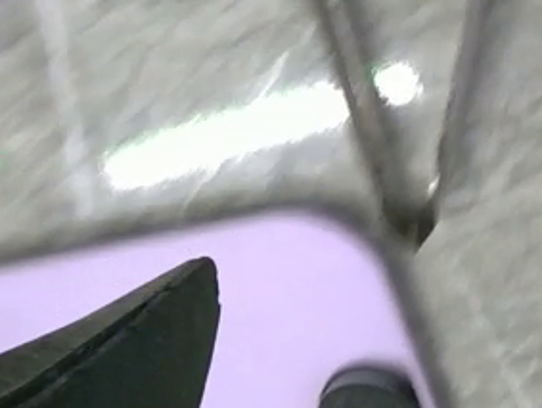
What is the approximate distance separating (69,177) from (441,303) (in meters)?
0.154

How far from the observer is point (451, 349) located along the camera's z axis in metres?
0.307

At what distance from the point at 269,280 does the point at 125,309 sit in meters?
0.189

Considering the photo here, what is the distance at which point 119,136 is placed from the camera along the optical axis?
297 mm

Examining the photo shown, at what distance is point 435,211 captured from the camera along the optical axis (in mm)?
276

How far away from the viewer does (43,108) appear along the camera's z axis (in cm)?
30.0

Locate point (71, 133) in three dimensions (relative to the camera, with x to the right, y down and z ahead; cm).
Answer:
(-7.3, -2.7, 30.2)

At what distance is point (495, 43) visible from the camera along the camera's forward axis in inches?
9.38

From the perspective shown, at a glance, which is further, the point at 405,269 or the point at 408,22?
the point at 405,269

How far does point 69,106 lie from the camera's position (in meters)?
0.296

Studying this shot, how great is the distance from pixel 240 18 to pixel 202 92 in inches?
1.29

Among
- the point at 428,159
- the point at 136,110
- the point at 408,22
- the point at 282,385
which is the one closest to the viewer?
the point at 408,22

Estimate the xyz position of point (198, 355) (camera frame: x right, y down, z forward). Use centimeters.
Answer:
(-1.3, 2.7, 14.3)

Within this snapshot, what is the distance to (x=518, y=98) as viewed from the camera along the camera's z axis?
0.245 meters

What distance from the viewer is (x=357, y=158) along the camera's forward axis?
27.4 centimetres

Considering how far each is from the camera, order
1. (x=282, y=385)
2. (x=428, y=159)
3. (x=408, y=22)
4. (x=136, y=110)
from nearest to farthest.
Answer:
(x=408, y=22)
(x=428, y=159)
(x=136, y=110)
(x=282, y=385)

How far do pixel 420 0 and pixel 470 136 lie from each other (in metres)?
0.051

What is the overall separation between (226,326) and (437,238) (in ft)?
0.328

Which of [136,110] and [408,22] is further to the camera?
[136,110]

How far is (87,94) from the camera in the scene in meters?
0.292

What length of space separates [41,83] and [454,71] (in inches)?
5.95

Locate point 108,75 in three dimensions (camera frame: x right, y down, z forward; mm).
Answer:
(-57, -46, 285)

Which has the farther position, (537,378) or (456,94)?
(537,378)
